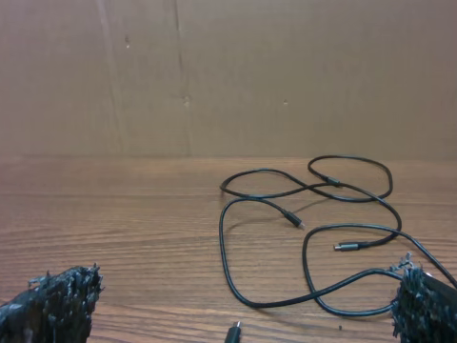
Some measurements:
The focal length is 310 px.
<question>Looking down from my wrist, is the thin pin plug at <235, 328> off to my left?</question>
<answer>yes</answer>
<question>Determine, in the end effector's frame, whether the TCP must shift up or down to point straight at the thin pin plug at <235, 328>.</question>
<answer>down</answer>
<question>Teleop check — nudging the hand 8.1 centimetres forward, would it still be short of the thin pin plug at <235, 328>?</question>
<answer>yes</answer>
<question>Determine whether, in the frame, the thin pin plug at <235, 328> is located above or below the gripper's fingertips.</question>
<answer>below</answer>
